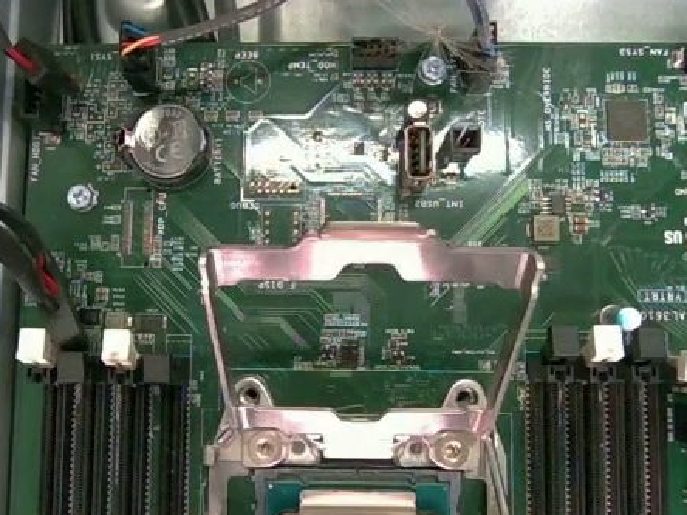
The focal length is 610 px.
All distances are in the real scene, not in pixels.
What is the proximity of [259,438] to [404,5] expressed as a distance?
5.18 inches

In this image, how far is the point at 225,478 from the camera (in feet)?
0.495

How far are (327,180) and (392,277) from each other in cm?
3.1

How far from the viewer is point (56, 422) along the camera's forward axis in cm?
15.0

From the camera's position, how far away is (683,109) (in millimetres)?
170

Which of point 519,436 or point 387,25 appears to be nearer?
point 519,436

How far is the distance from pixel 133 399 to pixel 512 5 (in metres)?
0.157

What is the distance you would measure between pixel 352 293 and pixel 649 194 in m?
0.083

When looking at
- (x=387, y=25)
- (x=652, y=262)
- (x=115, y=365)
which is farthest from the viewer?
(x=387, y=25)

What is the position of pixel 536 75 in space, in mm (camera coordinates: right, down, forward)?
(52, -49, 170)

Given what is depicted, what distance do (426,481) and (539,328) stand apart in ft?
0.161

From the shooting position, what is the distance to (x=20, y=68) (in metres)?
0.159

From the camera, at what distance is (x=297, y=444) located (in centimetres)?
14.9

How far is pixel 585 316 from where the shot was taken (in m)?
0.161

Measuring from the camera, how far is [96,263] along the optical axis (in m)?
0.161

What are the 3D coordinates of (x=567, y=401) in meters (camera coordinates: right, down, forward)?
(0.056, 0.036, 0.154)

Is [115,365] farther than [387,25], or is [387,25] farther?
[387,25]

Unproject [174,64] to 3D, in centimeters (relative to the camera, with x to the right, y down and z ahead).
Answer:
(-4.7, -5.3, 16.9)

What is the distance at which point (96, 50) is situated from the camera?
0.170 m

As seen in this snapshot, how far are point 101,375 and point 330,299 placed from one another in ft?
0.198

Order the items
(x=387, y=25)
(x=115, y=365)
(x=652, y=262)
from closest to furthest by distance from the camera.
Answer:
(x=115, y=365) → (x=652, y=262) → (x=387, y=25)

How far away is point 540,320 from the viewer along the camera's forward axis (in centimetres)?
16.1

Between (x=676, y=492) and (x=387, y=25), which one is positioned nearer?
(x=676, y=492)
